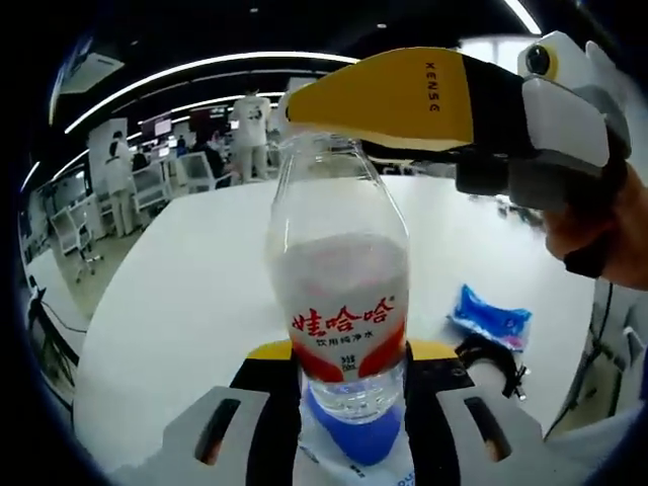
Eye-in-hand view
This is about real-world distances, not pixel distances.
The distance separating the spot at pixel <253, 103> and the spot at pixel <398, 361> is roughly 283.5 cm.
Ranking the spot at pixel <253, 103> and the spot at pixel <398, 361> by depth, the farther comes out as the spot at pixel <253, 103>.
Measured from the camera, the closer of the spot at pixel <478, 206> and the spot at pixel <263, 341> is the spot at pixel <263, 341>.
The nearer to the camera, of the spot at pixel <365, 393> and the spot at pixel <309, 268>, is the spot at pixel <309, 268>.
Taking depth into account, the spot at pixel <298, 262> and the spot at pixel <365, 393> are 7.5 cm apart.
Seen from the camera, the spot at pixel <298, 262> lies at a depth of 6.8 cm.
